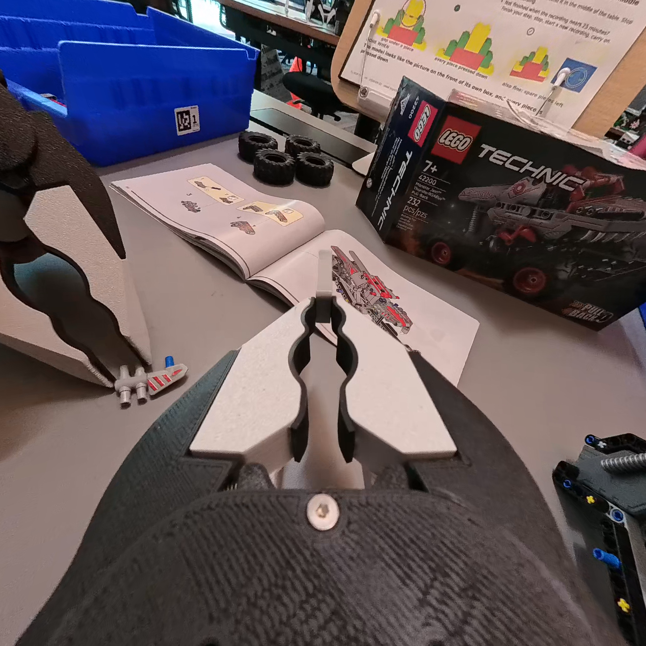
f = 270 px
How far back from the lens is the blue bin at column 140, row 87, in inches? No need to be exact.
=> 11
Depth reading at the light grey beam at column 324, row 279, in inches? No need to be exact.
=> 5
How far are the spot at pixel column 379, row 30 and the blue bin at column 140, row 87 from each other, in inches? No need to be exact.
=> 12
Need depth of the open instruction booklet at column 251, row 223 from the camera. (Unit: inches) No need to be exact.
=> 10
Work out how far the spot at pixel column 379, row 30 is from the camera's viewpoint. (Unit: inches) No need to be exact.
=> 14
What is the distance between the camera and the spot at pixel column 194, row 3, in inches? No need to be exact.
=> 154
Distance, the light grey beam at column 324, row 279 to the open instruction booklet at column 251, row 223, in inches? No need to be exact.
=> 6
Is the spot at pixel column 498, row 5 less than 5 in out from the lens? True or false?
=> False.
